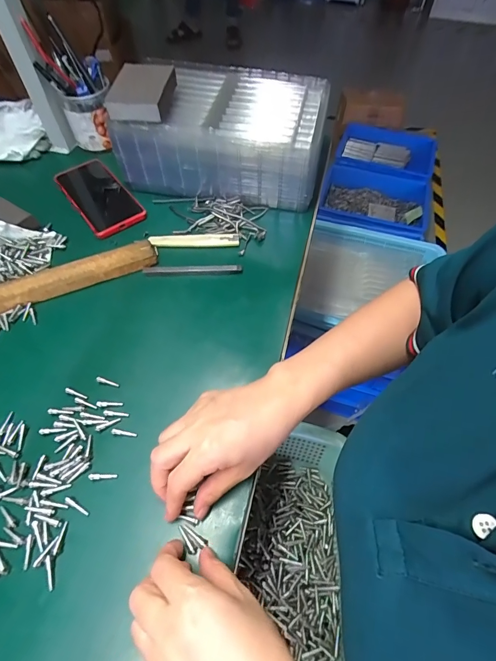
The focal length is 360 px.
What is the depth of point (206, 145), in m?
0.475
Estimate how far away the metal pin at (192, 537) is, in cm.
30.4
